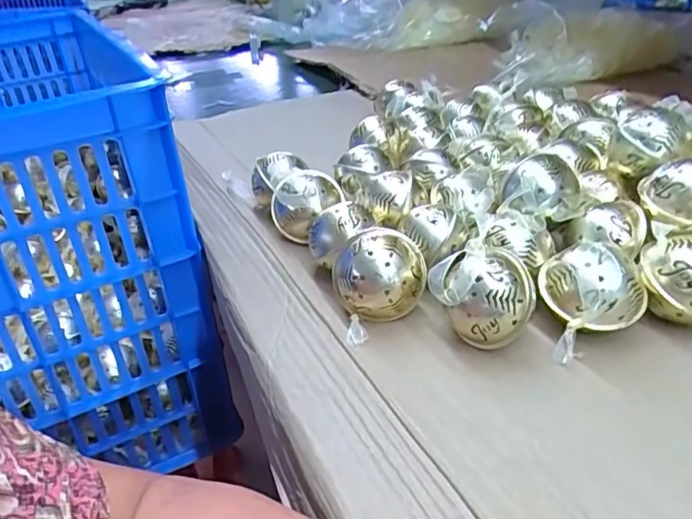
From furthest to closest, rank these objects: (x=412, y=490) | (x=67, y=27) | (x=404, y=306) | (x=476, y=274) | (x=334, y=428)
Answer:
(x=67, y=27) → (x=404, y=306) → (x=476, y=274) → (x=334, y=428) → (x=412, y=490)

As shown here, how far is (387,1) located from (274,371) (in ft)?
2.986

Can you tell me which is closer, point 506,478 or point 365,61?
point 506,478

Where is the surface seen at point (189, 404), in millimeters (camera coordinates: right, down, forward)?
(-165, 154, 593)

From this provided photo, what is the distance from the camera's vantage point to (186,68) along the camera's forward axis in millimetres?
1182

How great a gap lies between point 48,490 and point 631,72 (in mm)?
906

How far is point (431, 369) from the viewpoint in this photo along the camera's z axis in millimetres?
355

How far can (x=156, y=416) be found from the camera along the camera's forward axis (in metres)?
0.577

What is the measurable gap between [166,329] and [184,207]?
0.140 meters

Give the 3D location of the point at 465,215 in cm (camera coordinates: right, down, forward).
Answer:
(9.1, -3.4, 44.3)

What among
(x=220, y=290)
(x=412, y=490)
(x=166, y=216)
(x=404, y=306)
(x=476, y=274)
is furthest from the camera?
(x=166, y=216)

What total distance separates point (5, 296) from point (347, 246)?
0.285m

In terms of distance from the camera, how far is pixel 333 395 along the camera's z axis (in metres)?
0.329

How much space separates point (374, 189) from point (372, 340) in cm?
13.9

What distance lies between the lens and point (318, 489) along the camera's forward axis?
0.290 meters

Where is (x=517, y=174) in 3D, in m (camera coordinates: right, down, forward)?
(0.123, -0.061, 0.420)

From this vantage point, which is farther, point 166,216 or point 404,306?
point 166,216

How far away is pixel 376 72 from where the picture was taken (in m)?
1.065

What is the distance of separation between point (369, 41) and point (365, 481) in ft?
2.993

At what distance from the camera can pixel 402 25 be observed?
101.5 centimetres

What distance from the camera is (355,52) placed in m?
1.055

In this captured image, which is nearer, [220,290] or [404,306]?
[404,306]

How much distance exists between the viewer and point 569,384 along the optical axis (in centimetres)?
34.0
